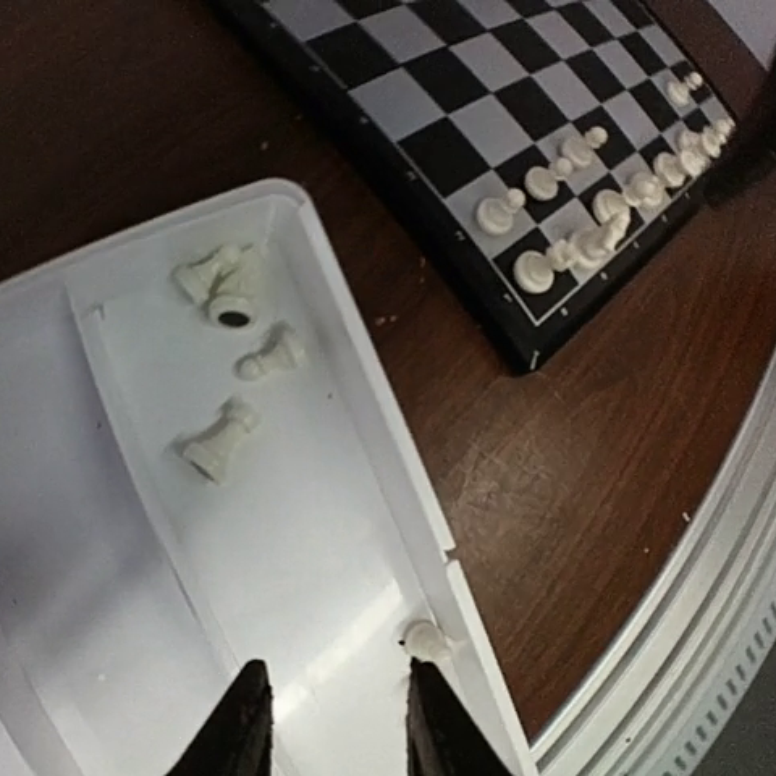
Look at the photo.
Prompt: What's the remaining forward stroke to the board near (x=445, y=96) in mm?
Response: about 191 millimeters

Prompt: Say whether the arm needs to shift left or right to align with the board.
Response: right

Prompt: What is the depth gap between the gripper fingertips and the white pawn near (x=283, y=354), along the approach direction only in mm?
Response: about 127 millimeters

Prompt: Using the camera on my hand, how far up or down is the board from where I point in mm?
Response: 124 millimeters up

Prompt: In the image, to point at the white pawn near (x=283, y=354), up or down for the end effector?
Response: up

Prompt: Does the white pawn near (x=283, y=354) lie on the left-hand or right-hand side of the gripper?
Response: left

